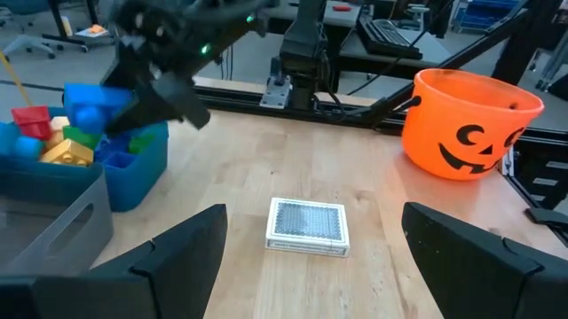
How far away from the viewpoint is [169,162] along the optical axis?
0.430 metres

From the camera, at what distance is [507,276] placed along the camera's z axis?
0.203ft

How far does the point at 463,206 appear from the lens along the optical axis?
0.405m

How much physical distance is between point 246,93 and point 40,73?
334.4cm

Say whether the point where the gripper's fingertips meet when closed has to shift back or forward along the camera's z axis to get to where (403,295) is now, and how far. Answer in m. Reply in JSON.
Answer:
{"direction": "forward", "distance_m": 0.172}

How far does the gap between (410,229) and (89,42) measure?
15.162 feet

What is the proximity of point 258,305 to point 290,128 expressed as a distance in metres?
0.357

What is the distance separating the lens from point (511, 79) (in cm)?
49.9

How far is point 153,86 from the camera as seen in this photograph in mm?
262

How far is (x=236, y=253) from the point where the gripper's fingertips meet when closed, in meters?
0.221

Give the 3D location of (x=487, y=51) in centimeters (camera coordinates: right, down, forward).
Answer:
(35.8, -19.7, 50.6)

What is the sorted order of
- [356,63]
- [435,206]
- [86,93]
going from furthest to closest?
[356,63], [435,206], [86,93]

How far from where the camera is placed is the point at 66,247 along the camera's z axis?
9.40 inches

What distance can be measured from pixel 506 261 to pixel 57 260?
0.294 meters

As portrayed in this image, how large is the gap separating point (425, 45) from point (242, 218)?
0.886 meters

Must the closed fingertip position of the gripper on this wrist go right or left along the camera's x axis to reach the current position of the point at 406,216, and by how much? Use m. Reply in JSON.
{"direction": "right", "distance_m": 0.034}

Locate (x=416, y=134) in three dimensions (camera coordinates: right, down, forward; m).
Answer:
(0.205, -0.044, 0.450)

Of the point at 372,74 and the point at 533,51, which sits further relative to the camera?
the point at 372,74

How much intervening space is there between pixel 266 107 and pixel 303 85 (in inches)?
3.39

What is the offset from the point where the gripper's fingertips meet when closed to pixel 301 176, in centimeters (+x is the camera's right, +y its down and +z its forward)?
(1.2, 0.3, 32.2)

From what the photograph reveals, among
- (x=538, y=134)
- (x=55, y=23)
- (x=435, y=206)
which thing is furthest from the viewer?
(x=55, y=23)

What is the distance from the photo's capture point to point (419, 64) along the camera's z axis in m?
0.803

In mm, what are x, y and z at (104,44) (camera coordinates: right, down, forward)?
(-2421, -1566, 3782)

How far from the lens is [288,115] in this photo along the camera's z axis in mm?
584

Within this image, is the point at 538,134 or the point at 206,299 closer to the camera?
the point at 206,299

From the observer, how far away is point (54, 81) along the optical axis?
2.729 meters
